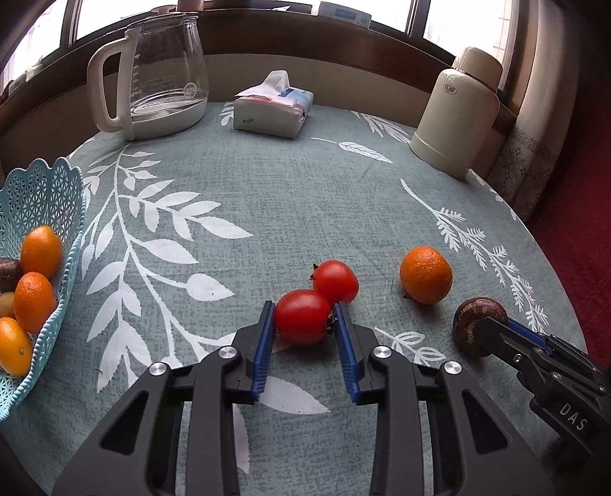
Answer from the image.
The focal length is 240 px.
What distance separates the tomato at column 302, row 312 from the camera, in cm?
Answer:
10.9 cm.
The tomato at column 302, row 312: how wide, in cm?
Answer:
2.5 cm.
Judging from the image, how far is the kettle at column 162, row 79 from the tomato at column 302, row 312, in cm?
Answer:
35.2 cm.
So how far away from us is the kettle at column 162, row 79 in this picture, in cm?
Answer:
22.0 cm.
